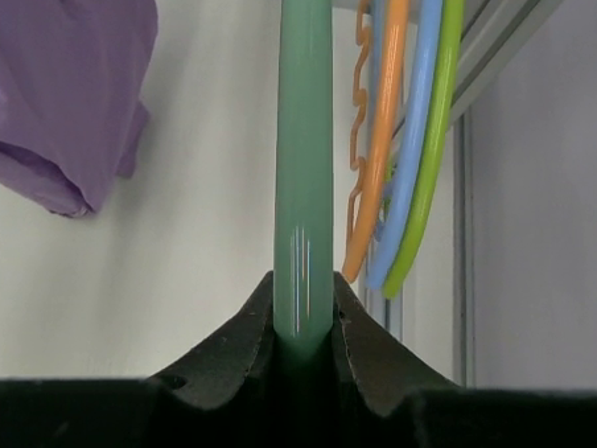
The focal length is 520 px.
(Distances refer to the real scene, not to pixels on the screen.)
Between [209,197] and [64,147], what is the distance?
0.258m

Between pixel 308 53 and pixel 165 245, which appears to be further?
pixel 165 245

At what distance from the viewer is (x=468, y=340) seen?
2.130ft

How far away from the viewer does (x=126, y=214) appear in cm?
61.9

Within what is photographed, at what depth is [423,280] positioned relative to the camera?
2.134 ft

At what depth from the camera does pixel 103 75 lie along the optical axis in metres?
0.450

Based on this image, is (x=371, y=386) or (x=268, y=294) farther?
(x=268, y=294)

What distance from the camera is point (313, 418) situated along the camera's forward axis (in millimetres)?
98

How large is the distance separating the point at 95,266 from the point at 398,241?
1.402 ft

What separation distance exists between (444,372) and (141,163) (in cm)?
44.6

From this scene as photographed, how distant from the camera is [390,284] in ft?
0.984

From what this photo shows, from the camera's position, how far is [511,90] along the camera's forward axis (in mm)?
646

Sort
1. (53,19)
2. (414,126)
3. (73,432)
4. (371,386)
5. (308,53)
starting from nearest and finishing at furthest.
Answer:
1. (73,432)
2. (371,386)
3. (308,53)
4. (414,126)
5. (53,19)

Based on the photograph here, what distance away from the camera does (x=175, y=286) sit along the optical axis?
0.604 metres

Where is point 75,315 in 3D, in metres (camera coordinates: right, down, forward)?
(-0.244, 0.100, 0.579)

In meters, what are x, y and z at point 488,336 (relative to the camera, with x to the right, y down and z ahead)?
(0.235, 0.139, 0.636)

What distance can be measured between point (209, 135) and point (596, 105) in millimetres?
442

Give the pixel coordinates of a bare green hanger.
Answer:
(304, 126)
